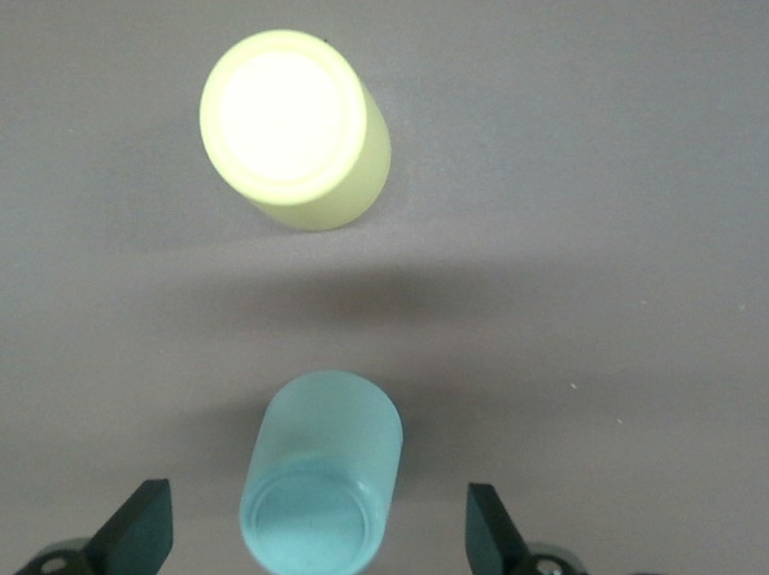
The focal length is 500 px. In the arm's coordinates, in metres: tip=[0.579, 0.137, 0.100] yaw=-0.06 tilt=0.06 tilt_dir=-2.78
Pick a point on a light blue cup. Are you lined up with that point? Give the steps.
Light blue cup: at (326, 452)
Spot straight below the gripper: (330, 465)
Gap right in the picture ≈ -0.002 m
Gap up in the picture ≈ 0.002 m
Picture right, in the arm's axes = (cos(yaw), sin(yaw)) = (cos(-0.06), sin(-0.06)) = (0.998, -0.060)
Picture up, in the arm's axes = (-sin(yaw), cos(yaw)) = (0.060, 0.998)
Move = gap right × picture right + gap up × picture up = -0.002 × (0.998, -0.060) + 0.002 × (0.060, 0.998) = (-0.002, 0.002) m
Goal = tip + move = (0.579, 0.137) + (-0.002, 0.002) = (0.577, 0.139) m
Distance to move = √((-0.002)² + 0.002²) = 0.003 m
Lined up (within 0.02 m)? 0.003 < 0.02, so yes
